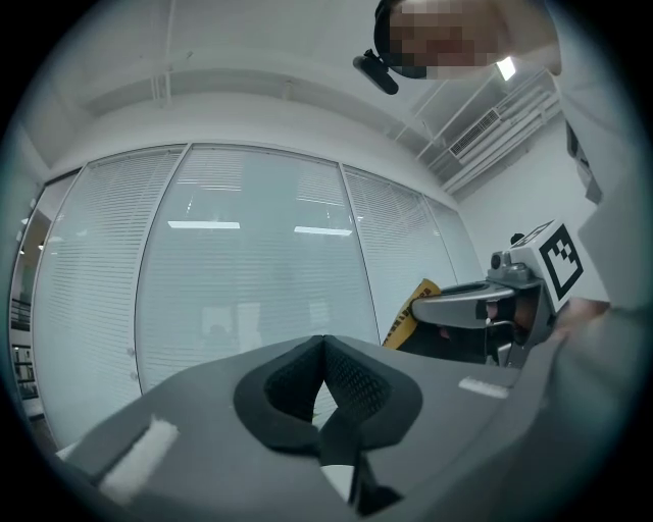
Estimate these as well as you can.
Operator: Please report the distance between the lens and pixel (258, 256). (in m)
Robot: Depth: 0.633 metres.
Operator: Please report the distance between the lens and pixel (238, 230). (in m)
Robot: Depth: 0.636 metres.
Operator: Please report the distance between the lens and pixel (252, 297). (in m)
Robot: Depth: 0.566 metres.
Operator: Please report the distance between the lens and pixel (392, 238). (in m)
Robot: Depth: 1.015 metres.
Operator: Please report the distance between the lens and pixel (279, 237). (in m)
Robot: Depth: 0.702 metres.
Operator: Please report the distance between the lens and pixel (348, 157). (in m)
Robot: Depth: 1.203 metres.
